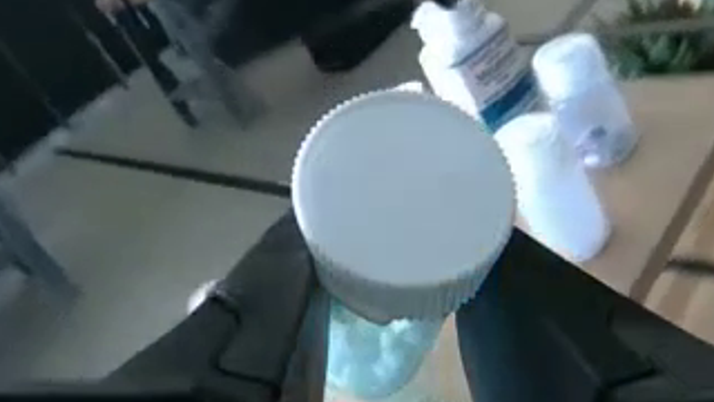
- How far does the camera sit from the white ribbed cap @ [404, 188]? Report lengths in centimeters. Round it.
- 8 cm.
- check: width of the white ribbed cap @ [404, 188] < 5.1 cm?
- Yes.
